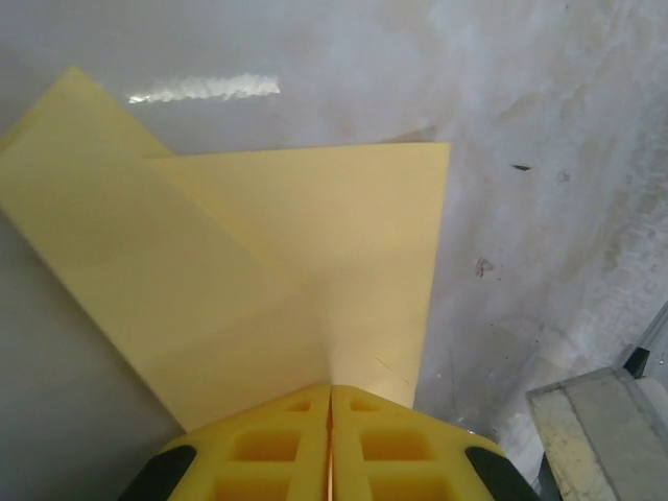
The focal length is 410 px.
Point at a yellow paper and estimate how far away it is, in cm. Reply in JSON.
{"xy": [219, 334], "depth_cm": 6.9}
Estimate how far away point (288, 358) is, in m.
0.082
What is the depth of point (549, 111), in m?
0.127
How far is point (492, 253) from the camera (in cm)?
12.9
